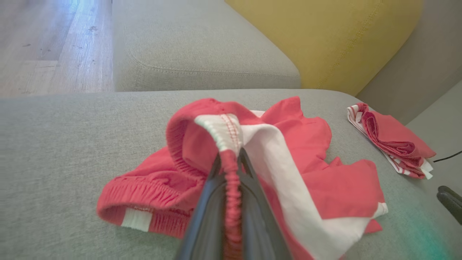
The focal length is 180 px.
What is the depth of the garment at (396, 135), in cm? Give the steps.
Physical span ≈ 6.1 cm
Edges: (381, 151), (405, 126)
Apparent span = √((405 - 381)² + (151 - 126)²) = 35 px
Distance from the camera = focal length · physical span / apparent span = 180 · 6.1 / 35 = 31.4 cm
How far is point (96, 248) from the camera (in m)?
0.117
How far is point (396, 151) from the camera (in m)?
0.294
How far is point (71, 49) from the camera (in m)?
0.849
